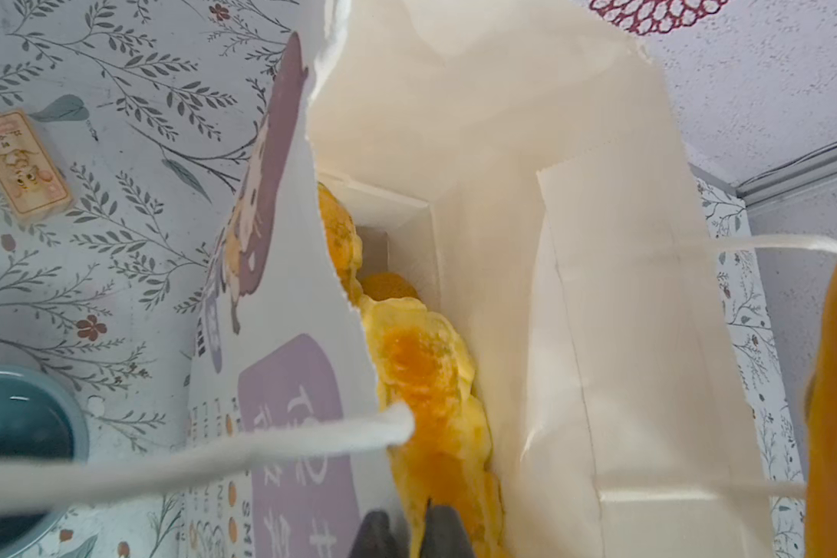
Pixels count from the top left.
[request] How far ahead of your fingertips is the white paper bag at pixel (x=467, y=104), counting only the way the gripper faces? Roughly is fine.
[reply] 15 centimetres or so.
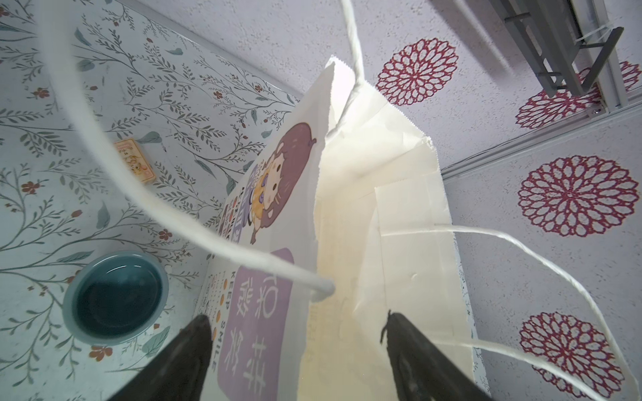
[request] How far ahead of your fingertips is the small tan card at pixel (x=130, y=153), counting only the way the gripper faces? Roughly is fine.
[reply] 23 centimetres or so.
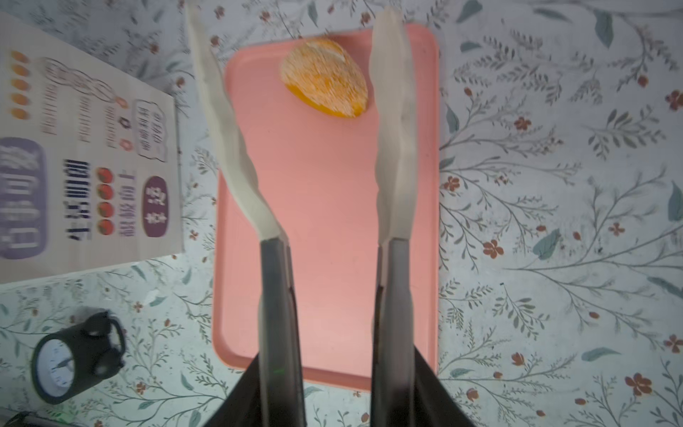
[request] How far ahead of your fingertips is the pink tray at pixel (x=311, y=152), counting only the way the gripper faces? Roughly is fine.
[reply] 23 centimetres or so.
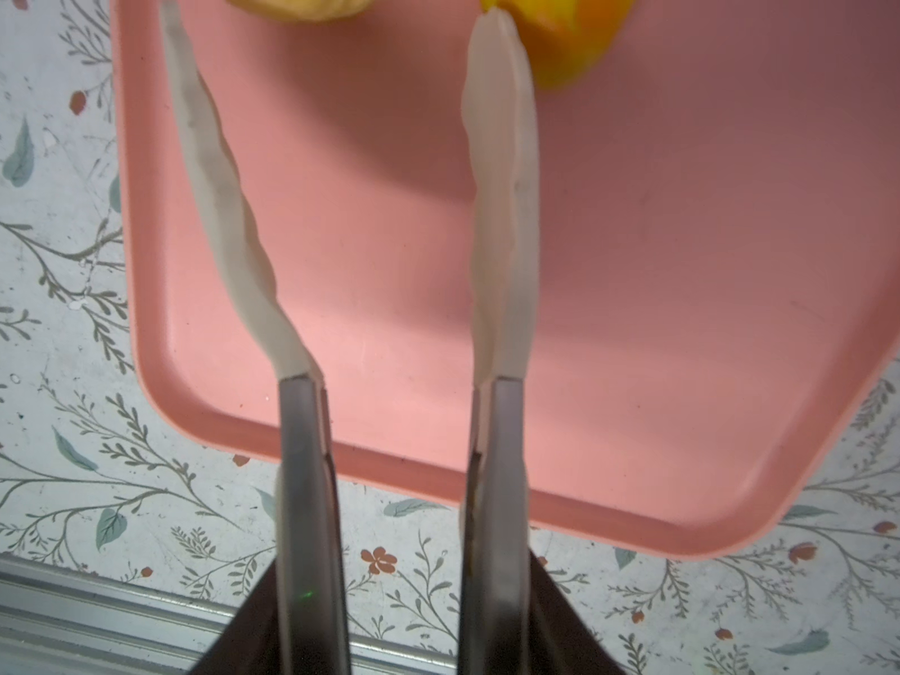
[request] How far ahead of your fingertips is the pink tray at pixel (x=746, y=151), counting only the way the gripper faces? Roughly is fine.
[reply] 7 centimetres or so.
